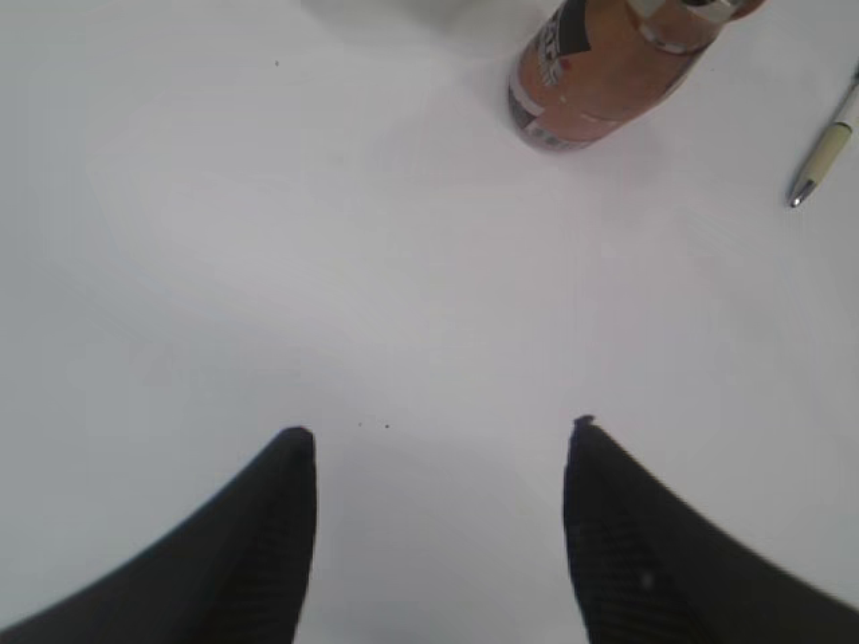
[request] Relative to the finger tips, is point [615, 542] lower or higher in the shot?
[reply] lower
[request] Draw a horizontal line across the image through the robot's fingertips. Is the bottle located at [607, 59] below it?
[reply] no
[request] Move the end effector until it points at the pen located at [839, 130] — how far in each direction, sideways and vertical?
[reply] right: 21.9 centimetres, then up: 2.9 centimetres
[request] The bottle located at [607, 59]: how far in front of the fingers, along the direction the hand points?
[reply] 15.7 centimetres
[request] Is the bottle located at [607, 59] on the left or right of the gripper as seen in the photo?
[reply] right
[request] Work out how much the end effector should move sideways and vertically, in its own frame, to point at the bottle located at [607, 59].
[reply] right: 6.1 centimetres, then up: 6.8 centimetres
